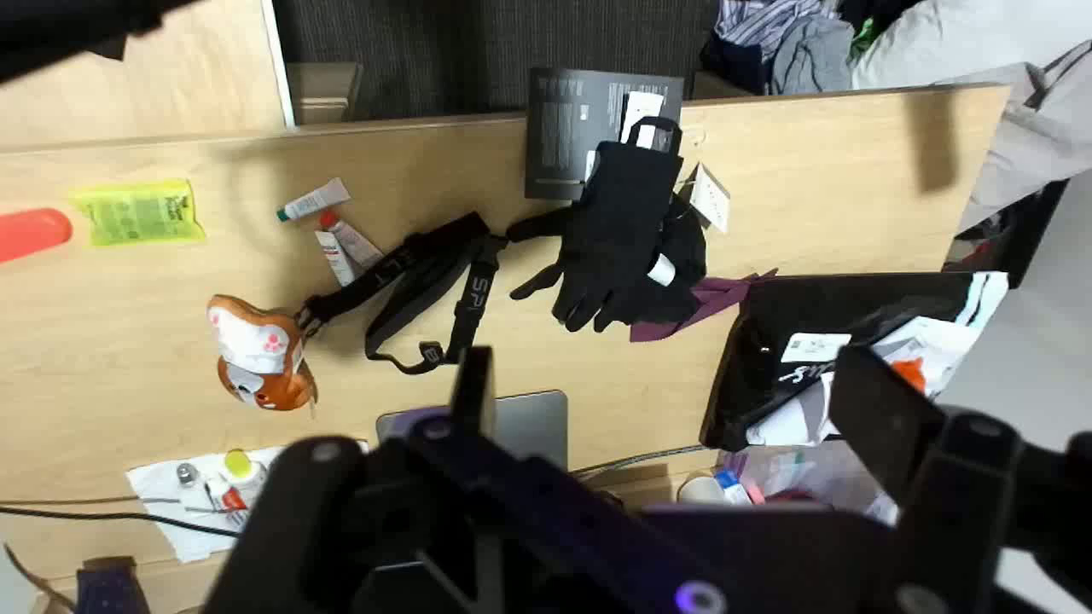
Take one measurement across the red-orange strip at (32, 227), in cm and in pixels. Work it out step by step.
Actual size ≈ 4.0 cm
Edge pixels: (29, 208), (37, 251)
Size in the image = √((37 - 29)² + (251 - 208)²) = 44 px
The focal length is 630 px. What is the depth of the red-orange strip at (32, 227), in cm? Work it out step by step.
Distance from the camera = focal length · actual size / size in the image = 630 · 4.0 / 44 = 57.3 cm
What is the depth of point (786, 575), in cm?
8.4
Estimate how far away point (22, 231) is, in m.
0.572
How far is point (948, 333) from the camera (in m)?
0.877
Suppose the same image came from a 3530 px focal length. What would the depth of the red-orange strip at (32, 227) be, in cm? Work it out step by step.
Distance from the camera = focal length · actual size / size in the image = 3530 · 4.0 / 44 = 320.9 cm
